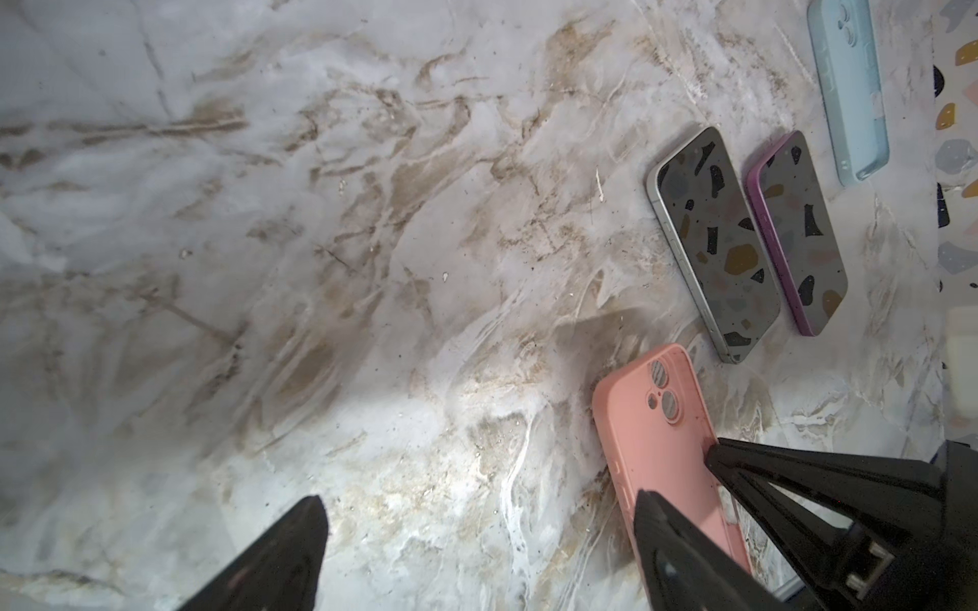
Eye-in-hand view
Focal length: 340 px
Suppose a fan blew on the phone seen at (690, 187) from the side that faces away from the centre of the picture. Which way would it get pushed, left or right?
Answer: Left
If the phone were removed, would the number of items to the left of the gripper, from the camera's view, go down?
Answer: No
